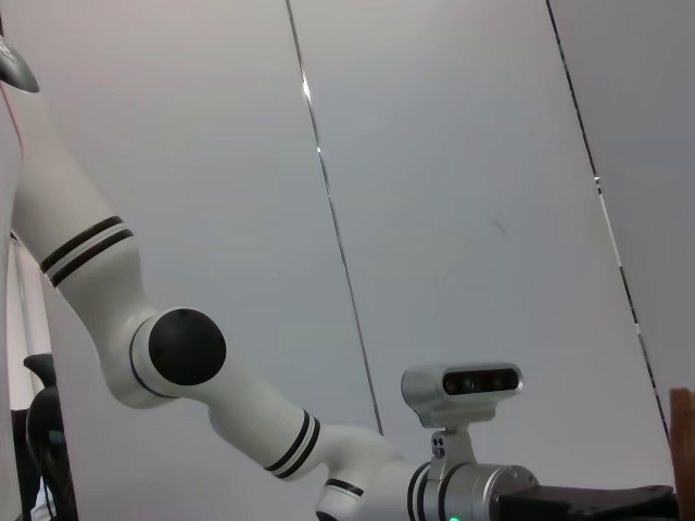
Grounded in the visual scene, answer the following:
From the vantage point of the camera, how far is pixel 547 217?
100.9 cm

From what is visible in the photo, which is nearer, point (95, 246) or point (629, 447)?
point (95, 246)

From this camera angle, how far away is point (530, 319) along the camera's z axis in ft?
3.219

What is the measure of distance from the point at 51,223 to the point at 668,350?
841mm

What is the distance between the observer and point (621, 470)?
0.968 meters

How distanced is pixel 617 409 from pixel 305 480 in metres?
0.469

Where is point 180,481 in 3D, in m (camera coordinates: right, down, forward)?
(-0.226, 0.285, 0.861)

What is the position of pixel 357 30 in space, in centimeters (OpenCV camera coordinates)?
(0.4, -35.2, 100.6)

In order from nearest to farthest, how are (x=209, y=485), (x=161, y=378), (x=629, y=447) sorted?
(x=161, y=378)
(x=209, y=485)
(x=629, y=447)

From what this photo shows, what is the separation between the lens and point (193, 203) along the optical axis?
0.924m

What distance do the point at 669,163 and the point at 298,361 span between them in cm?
57.4

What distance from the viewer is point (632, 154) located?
0.955 meters

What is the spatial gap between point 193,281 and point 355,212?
9.87 inches

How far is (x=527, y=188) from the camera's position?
1.011 meters

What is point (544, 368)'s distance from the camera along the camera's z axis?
97.3 cm

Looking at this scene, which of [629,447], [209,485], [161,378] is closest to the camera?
[161,378]

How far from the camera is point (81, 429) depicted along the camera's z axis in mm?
853

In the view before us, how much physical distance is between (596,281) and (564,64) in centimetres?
34.8

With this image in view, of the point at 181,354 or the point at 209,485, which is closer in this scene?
the point at 181,354

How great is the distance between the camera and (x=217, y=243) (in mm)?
922

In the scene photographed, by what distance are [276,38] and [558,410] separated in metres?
0.689

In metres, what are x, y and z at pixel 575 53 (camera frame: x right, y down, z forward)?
(0.339, -0.321, 1.022)
